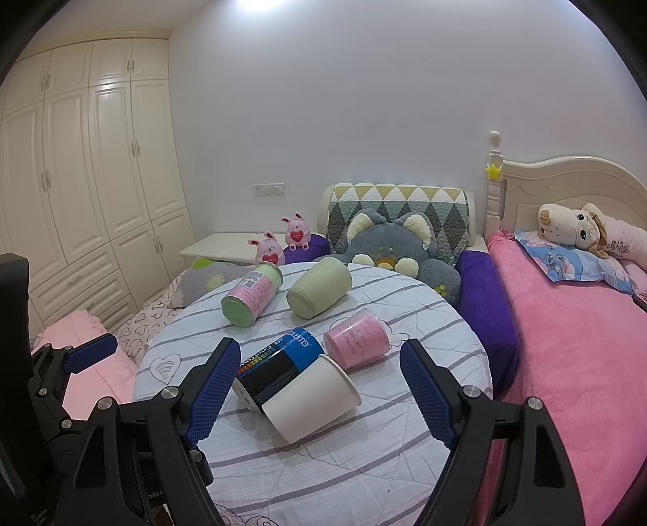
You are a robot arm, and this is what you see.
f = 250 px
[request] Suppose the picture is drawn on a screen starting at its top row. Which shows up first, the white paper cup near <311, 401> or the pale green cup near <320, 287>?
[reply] the pale green cup
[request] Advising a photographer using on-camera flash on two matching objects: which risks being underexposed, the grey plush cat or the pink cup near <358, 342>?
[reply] the grey plush cat
